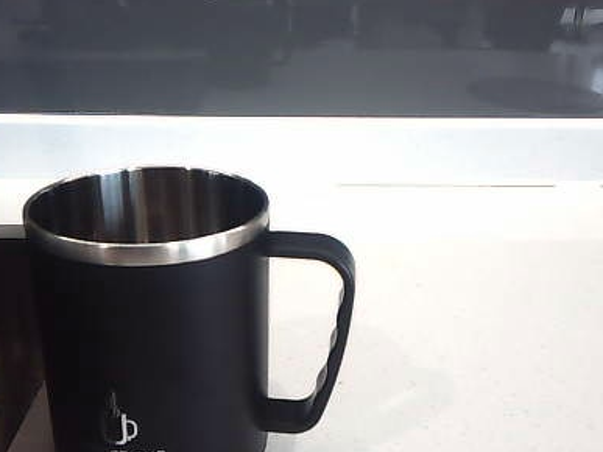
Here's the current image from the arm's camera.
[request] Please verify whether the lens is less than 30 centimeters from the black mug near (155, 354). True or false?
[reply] True
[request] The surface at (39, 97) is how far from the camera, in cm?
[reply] Approx. 59.7 centimeters
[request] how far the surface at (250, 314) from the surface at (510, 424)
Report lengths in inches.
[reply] Approx. 5.7 inches
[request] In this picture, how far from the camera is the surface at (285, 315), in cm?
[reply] Approx. 40.0 centimeters
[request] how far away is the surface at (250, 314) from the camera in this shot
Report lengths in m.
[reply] Approx. 0.240 meters
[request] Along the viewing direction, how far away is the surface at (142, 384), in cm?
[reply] Approx. 22.6 centimeters
